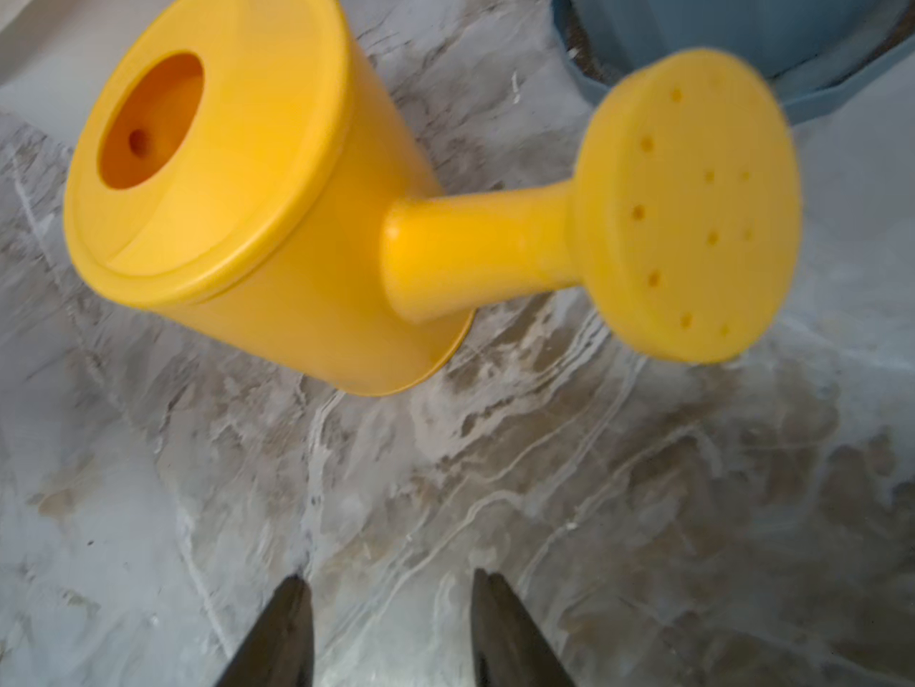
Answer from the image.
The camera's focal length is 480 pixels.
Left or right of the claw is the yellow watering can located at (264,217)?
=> left
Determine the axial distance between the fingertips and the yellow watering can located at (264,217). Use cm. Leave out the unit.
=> 4.2
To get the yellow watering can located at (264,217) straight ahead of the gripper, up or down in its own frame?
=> up
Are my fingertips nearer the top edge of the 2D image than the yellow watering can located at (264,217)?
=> no
